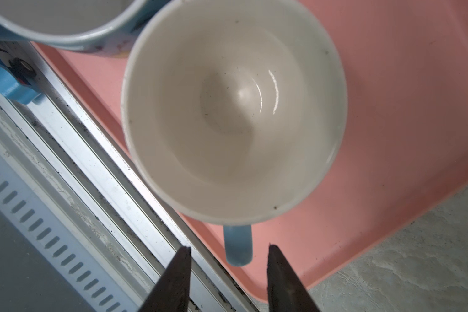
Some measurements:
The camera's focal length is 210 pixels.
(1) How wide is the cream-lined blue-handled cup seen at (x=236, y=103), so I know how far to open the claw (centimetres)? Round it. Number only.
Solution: 8
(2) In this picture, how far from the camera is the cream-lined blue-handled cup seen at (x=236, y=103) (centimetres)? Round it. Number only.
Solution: 17
